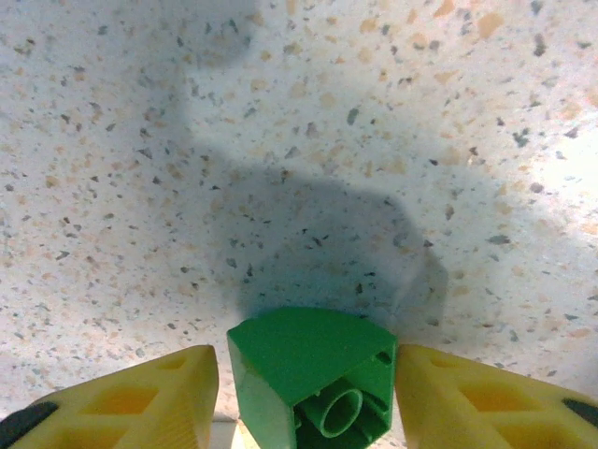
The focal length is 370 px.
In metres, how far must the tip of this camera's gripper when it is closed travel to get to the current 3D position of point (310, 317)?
0.012

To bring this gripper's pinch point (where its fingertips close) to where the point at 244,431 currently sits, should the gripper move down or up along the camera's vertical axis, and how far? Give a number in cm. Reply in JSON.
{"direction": "down", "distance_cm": 3.4}

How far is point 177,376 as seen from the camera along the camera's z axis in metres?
0.073

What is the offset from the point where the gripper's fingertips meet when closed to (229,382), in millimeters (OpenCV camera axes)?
(-24, 14, 22)

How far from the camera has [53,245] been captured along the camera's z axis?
0.106m

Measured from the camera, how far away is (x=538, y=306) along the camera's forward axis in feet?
0.289

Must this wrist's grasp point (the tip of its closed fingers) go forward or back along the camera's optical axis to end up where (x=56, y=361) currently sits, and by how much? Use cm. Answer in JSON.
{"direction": "forward", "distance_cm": 3.3}

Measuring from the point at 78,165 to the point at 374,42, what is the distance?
7.8 cm

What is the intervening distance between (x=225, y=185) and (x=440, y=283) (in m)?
0.058

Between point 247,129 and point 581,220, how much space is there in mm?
76

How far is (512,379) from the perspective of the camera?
0.070 m

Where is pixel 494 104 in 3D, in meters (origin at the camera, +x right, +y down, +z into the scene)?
(0.039, -0.025, 0.073)

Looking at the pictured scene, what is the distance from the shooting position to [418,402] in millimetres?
77

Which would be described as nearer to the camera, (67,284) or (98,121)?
(98,121)

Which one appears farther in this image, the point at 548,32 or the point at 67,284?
the point at 67,284

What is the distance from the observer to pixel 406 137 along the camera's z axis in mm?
78

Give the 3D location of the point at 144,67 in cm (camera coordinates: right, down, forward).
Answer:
(-3.5, -3.6, 8.1)

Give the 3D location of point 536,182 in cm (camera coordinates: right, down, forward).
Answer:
(5.0, -1.0, 7.7)

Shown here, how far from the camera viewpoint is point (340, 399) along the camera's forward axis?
88 mm

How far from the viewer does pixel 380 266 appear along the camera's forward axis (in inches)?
3.58

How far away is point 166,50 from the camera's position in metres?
0.079

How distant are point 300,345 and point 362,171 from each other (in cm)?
4.3

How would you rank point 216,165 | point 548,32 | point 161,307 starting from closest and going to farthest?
point 548,32
point 216,165
point 161,307

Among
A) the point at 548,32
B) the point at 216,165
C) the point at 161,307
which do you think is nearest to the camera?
the point at 548,32

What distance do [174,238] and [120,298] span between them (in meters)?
0.030
